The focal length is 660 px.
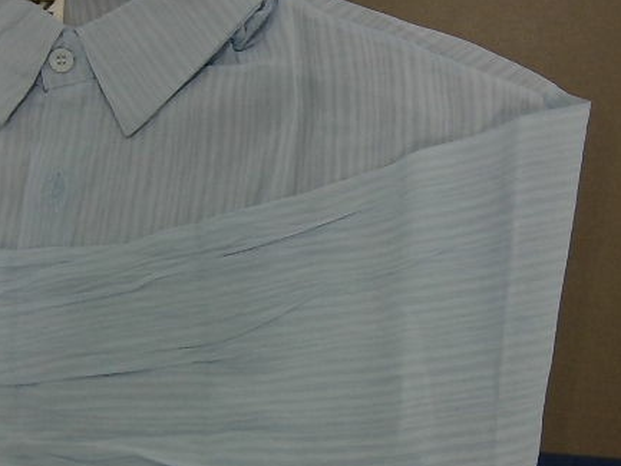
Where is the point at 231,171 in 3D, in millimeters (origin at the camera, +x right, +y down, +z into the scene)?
(-40, -31, 334)

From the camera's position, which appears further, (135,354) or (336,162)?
(336,162)

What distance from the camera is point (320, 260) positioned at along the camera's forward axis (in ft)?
1.06

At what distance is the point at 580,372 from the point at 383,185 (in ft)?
0.42

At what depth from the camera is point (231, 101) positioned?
0.34 m

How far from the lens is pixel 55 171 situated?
1.084 feet

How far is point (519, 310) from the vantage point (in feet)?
1.01

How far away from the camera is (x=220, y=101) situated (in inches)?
13.23

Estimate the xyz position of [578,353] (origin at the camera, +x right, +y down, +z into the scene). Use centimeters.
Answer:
(12.6, 5.7, 32.0)

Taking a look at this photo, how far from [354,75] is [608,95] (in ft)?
0.41

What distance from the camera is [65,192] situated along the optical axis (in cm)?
32.9

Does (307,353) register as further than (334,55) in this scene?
No

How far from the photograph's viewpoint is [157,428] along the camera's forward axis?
30.5cm

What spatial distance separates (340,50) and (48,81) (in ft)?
0.50

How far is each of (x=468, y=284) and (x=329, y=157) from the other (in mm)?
92

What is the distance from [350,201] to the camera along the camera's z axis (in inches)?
12.99

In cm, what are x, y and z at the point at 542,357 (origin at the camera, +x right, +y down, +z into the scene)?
(10.5, 5.7, 30.7)

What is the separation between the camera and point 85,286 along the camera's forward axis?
0.32 m

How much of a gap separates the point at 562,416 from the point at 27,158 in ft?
0.95

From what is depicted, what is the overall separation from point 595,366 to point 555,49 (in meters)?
0.16

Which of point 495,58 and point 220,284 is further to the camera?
point 495,58
